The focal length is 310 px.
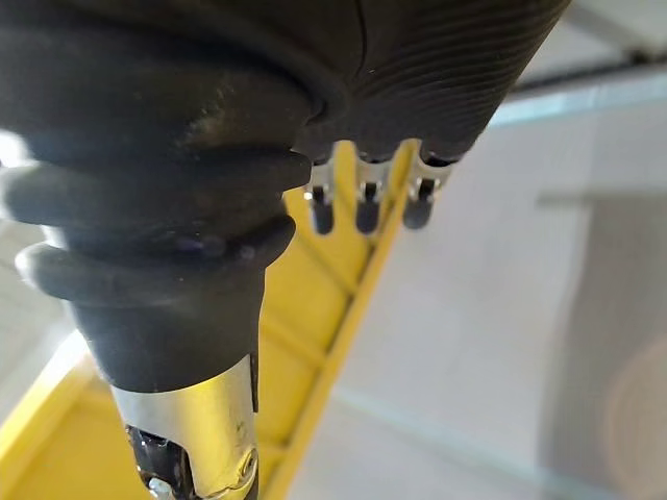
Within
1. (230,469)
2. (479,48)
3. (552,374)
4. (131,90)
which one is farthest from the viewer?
(552,374)

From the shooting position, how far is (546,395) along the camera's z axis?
753mm

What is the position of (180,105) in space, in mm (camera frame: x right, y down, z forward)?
(-21, -22, 45)

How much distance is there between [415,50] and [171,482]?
0.118m

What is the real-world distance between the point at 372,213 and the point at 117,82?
135 millimetres

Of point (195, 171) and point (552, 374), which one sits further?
point (552, 374)

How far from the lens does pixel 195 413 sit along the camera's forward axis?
0.266 ft

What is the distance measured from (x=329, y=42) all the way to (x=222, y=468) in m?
0.104

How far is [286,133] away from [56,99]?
0.036 meters

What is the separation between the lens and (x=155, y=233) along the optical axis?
5.5cm

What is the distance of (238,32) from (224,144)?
0.057 ft

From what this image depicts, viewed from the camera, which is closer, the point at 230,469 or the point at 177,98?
the point at 177,98

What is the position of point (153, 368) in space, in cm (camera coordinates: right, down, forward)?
(-3.9, 2.4, 7.1)

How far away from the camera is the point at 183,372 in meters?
0.074

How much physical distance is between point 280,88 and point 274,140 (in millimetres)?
10

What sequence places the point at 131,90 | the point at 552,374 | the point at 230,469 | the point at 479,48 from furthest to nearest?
1. the point at 552,374
2. the point at 230,469
3. the point at 479,48
4. the point at 131,90

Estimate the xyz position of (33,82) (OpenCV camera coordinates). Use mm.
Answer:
(-32, -20, 34)

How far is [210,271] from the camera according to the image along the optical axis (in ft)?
0.196

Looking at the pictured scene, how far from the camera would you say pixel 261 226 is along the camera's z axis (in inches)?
2.63

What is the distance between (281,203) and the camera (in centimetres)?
7.2

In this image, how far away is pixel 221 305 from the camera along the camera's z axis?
0.217ft

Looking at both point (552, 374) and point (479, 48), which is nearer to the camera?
point (479, 48)

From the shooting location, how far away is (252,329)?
0.077 m
